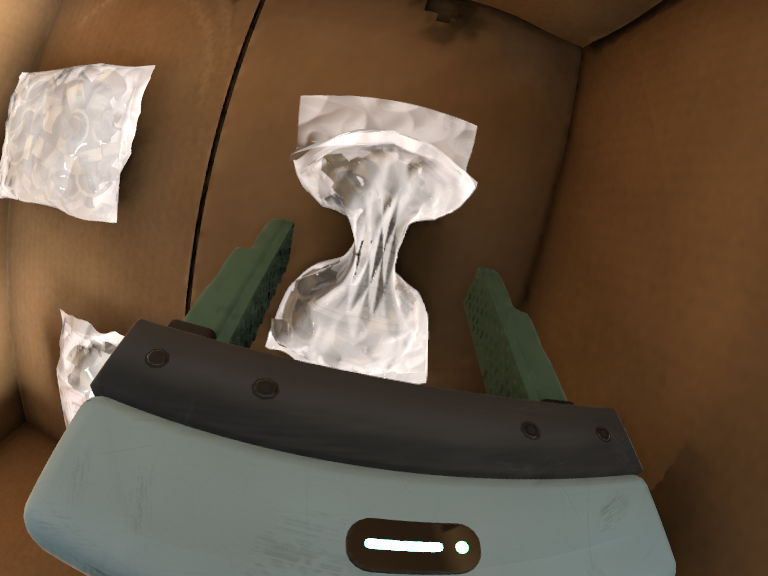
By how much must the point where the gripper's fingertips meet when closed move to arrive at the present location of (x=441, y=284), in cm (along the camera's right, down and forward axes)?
(3.4, 0.8, 6.1)

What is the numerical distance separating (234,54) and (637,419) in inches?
10.54

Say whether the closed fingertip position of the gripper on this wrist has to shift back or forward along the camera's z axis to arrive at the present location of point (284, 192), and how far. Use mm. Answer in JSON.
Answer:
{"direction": "forward", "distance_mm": 42}

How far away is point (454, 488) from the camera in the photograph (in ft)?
0.163

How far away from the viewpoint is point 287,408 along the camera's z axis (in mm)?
56

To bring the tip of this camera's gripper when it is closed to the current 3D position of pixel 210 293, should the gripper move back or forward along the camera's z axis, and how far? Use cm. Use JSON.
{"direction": "back", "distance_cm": 6.0}

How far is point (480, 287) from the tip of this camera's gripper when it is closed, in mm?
41

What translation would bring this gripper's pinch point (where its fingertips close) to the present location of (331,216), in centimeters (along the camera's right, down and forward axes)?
(-2.9, -3.0, 4.7)

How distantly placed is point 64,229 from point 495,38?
0.313 metres

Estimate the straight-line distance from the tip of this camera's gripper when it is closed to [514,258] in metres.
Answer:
0.100

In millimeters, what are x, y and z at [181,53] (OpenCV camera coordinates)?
(-124, -144, 167)

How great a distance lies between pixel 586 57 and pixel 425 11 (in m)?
0.108

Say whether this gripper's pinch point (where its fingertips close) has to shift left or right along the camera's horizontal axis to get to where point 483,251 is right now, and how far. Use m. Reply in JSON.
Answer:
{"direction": "right", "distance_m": 0.059}

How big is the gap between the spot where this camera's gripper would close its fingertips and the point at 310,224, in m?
0.067

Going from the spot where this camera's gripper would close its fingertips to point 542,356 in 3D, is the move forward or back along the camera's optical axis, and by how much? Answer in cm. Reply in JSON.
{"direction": "back", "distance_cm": 4.5}

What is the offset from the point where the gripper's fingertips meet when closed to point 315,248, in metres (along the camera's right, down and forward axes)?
(-0.039, -0.012, 0.050)

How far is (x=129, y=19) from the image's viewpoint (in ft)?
0.509

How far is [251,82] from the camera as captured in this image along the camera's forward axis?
0.582ft

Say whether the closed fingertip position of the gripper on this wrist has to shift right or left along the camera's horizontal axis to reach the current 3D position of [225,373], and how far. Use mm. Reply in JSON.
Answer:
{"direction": "left", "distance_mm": 27}

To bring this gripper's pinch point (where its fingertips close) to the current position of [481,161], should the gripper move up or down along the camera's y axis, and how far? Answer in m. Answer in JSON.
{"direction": "up", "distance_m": 0.063}
